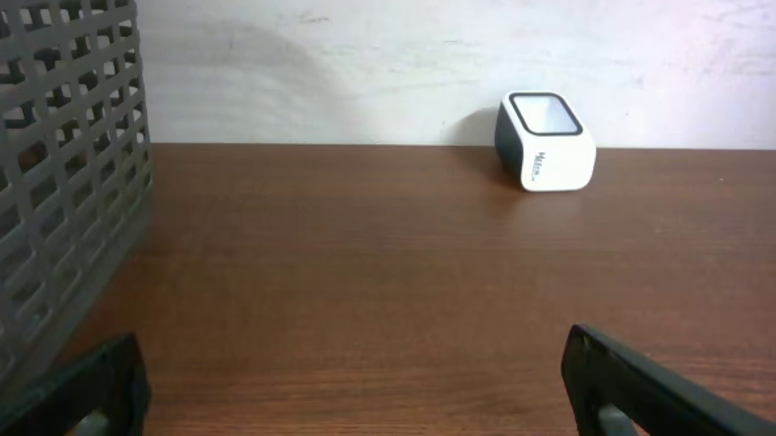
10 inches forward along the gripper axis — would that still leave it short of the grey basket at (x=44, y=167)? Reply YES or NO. NO
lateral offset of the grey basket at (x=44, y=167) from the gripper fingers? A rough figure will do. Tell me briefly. 7 inches left or so.
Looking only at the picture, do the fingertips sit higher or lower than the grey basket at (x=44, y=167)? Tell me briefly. The fingertips are lower in the picture.
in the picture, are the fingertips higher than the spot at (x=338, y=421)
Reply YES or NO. YES.
